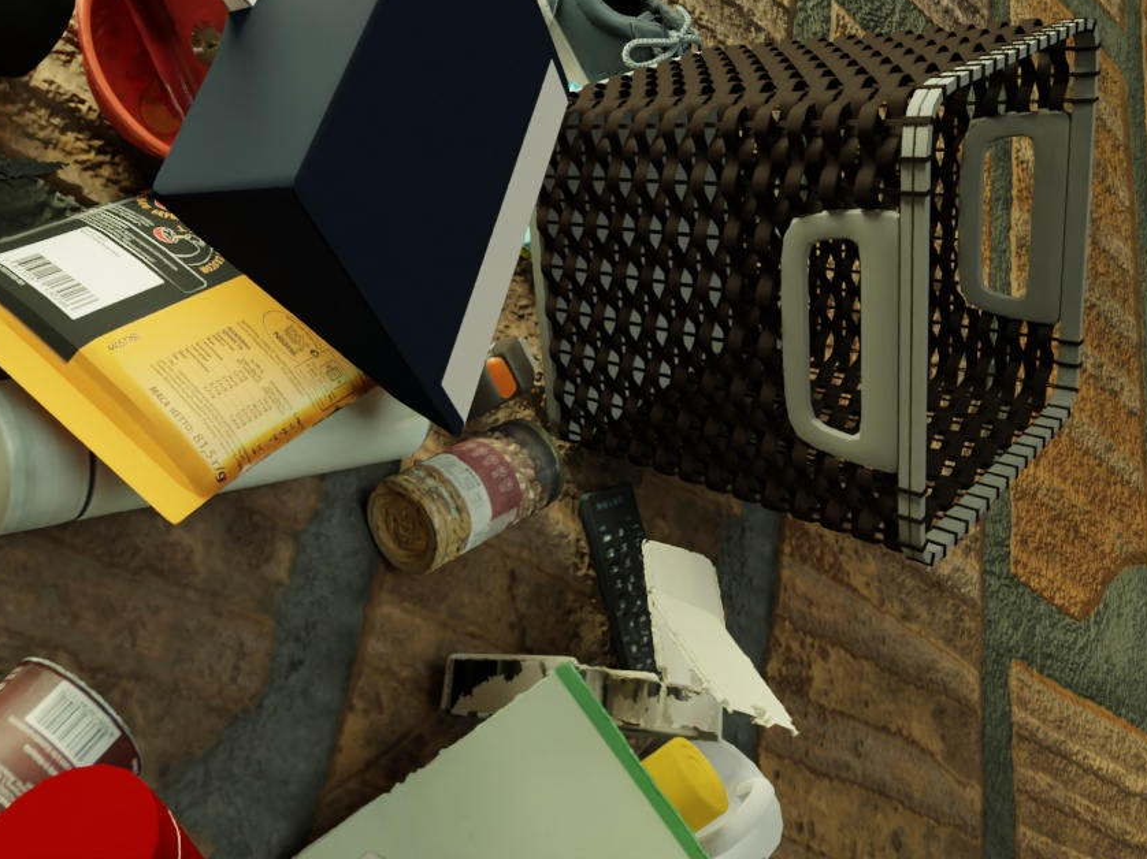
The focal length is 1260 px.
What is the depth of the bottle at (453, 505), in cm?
69.9
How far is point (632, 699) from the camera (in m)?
0.62
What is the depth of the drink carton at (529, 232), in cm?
82.6
